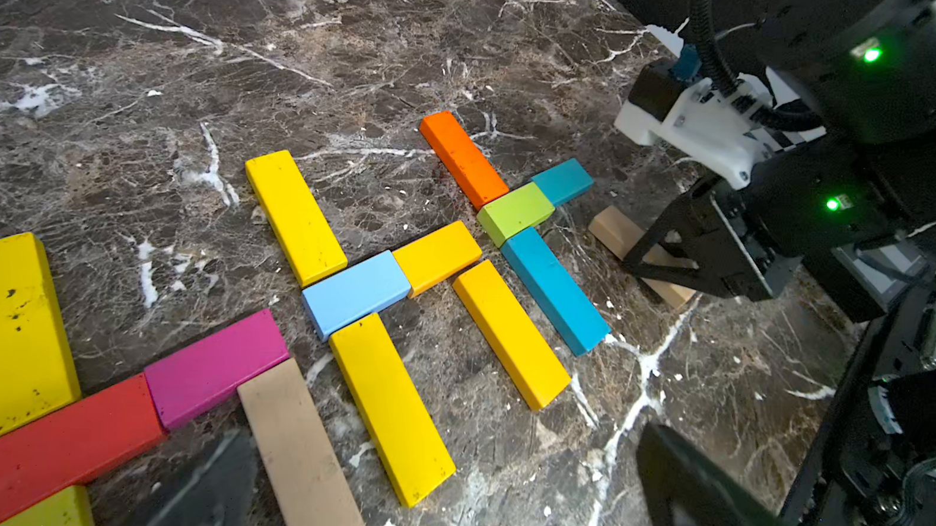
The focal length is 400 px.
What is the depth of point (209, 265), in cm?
23.8
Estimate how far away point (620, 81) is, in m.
0.502
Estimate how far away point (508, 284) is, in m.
0.296
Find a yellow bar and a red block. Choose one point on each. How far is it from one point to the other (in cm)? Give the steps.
Yellow bar: at (396, 416), depth ≈ 21.2 cm
Red block: at (91, 436), depth ≈ 17.2 cm
Difference across the image ≈ 12.7 cm
Depth difference = 21.2 - 17.2 = 4.0 cm
Total distance = √(difference across the image² + depth difference²) = √(12.7² + 4.0²) = 13.3 cm
